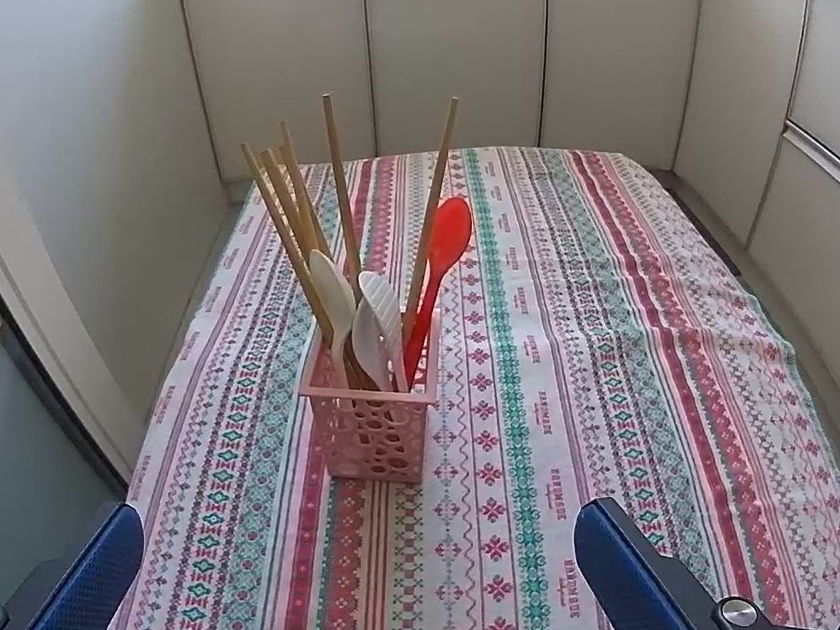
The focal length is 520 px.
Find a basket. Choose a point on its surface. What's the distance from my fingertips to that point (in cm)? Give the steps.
Where the fingertips would meet: pixel (360, 489), depth ~ 13.1 cm
Basket: pixel (369, 433), depth ~ 32.2 cm
Ahead = object depth - fingertip depth = 32.2 - 13.1 = 19.1 cm
Right of the fingertips ~ 0.5 cm
Down from the fingertips ~ 1.5 cm
Straight-line distance = sqrt(ahead**2 + right**2 + down**2) = sqrt(19.1**2 + 0.5**2 + 1.5**2) = 19.2 cm
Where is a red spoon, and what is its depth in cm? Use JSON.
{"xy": [449, 239], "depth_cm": 31.2}
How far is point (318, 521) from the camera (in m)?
0.344
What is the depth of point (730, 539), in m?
0.294
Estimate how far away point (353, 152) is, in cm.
120.2
